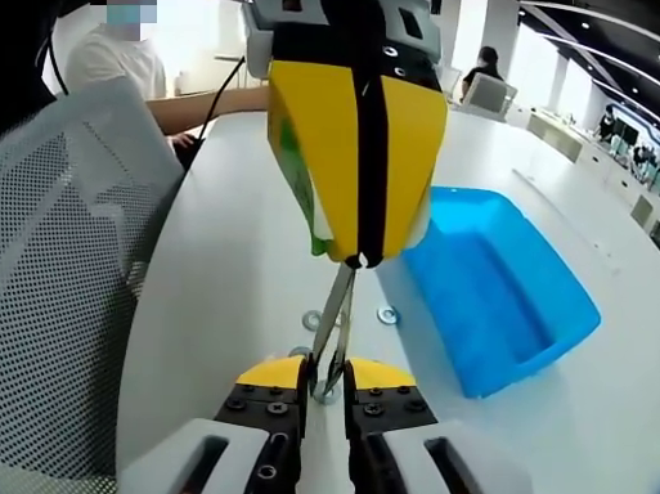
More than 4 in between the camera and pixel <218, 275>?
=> yep
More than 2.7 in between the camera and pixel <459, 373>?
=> yep
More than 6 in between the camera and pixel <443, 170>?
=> yep
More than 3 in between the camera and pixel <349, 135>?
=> nope
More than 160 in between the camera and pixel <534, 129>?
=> nope
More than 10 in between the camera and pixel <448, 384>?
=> nope
